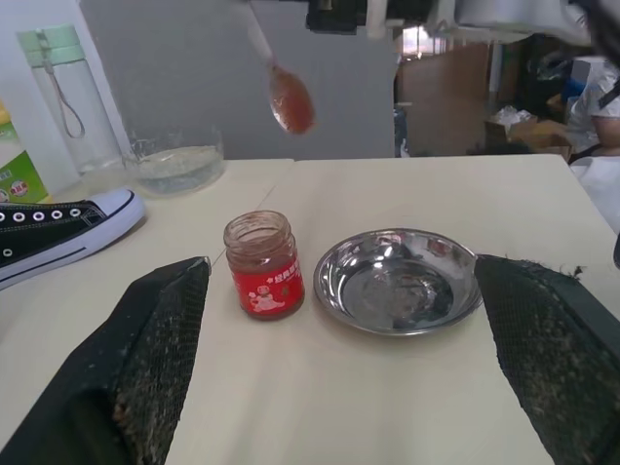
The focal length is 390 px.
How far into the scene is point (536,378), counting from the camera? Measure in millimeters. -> 75 mm
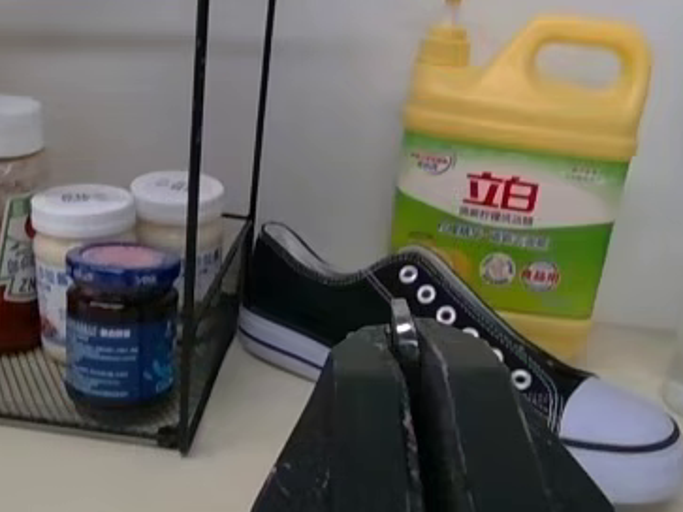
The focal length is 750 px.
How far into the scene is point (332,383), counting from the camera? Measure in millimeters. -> 80 mm
